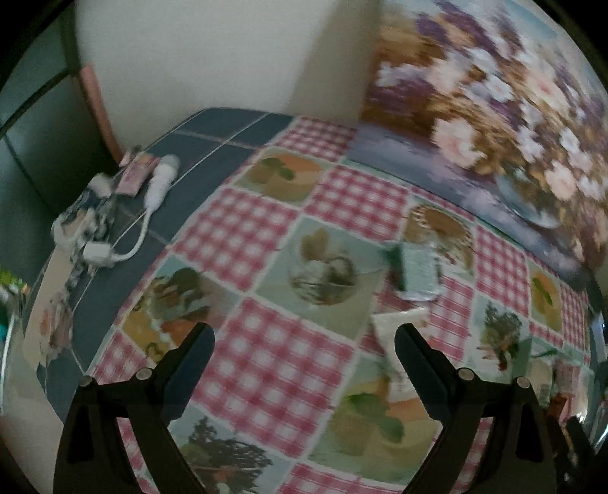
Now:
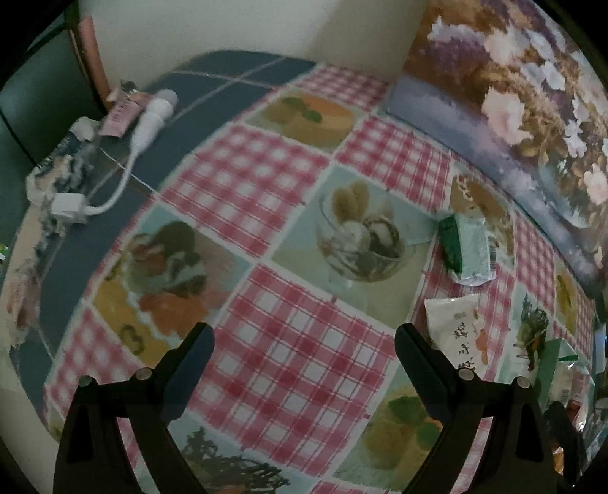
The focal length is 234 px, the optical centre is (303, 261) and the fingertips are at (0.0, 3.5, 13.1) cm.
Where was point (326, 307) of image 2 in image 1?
[295, 325]
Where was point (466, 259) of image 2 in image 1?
[410, 279]
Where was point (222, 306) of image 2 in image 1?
[221, 326]
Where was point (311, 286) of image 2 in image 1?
[284, 310]
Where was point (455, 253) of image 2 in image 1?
[401, 276]
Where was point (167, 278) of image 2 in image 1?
[181, 308]
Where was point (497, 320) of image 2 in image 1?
[454, 328]
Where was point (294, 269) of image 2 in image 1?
[271, 299]
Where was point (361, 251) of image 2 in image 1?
[322, 283]
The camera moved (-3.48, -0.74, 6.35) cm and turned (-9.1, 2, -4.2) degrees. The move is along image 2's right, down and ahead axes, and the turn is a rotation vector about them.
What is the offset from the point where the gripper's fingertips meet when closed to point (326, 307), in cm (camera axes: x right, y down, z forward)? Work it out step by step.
Same point in image 1: (295, 325)
Lens distortion: small
Without the rotation = (295, 325) rotated by (9.1, -2, 4.2) degrees = (284, 286)
Parallax in x = 284 - 326 = -42 px
Pixels from centre = 284 - 303 = -19 px
Depth = (focal length * move right - pixels from centre * move ahead) / parallax = (234 * (-3.48) - (-19) * 6.35) / (-42) = (-814.32 - (-120.65)) / (-42) = -693.67 / (-42) = 16.5 cm
Right of the camera ~ 1.7 cm
Down from the camera ~ 3.4 cm
From the fingertips = (right, down, depth) - fingertips = (1.7, 3.4, 16.5) - (0.0, 3.5, 13.1) = (1.7, -0.1, 3.4) cm
Between the fingers? no
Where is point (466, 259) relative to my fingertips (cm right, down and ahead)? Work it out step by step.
Same point in image 1: (410, 279)
Lens distortion: too large to triangulate
Estimated depth ~ 15.8 cm
Right of the camera ~ 13.4 cm
Down from the camera ~ -0.1 cm
From the fingertips = (right, down, depth) - fingertips = (13.4, -0.1, 15.8) - (0.0, 3.5, 13.1) = (13.4, -3.6, 2.7) cm
Between the fingers? no
